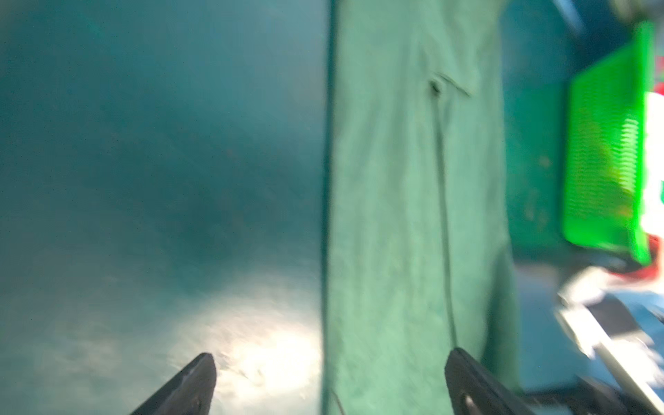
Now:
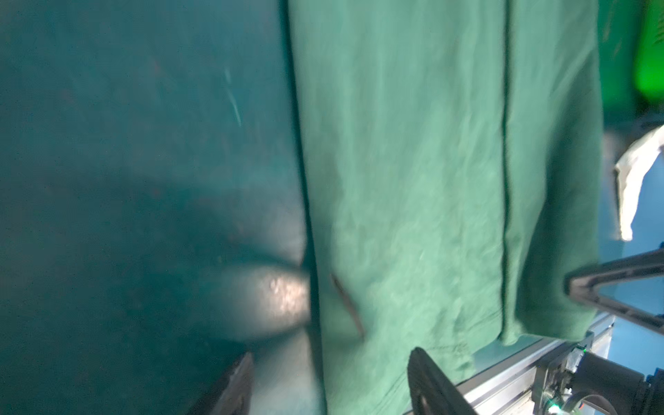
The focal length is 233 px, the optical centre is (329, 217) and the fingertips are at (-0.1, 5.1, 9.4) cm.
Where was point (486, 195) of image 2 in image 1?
[437, 335]
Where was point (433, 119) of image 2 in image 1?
[396, 296]
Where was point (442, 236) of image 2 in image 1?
[404, 365]
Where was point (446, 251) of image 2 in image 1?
[407, 374]
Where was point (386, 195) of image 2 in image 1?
[368, 343]
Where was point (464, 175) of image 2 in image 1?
[419, 326]
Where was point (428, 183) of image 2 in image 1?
[394, 333]
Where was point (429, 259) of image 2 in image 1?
[395, 380]
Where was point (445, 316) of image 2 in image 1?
out of view
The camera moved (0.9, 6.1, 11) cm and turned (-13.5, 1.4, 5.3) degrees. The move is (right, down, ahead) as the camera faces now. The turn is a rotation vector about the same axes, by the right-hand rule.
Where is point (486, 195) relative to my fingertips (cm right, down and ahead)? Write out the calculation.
Match in image 1: (437, 335)
Lens distortion: small, but non-square pixels can throw off triangulation
Depth by eye ≈ 15.8 cm
Right of the camera = (x − centre x) × depth ÷ focal length = (486 − 329) × 15.8 ÷ 233 = 10.6 cm
Down from the camera = (y − centre y) × depth ÷ focal length = (195 − 217) × 15.8 ÷ 233 = -1.5 cm
Offset = (right, down, depth) − fingertips = (10.6, -1.5, 15.8) − (-0.1, 5.1, 9.4) = (10.7, -6.6, 6.4) cm
If I closed now, would that point be between the fingertips? no
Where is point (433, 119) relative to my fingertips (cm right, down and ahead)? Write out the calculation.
Match in image 1: (396, 296)
Lens distortion: small, but non-square pixels can throw off triangulation
Depth by eye ≈ 12.2 cm
Right of the camera ≈ 5.5 cm
Down from the camera ≈ -4.8 cm
Offset = (right, down, depth) − fingertips = (5.5, -4.8, 12.2) − (-0.1, 5.1, 9.4) = (5.6, -9.9, 2.8) cm
If I closed now, would that point be between the fingertips? no
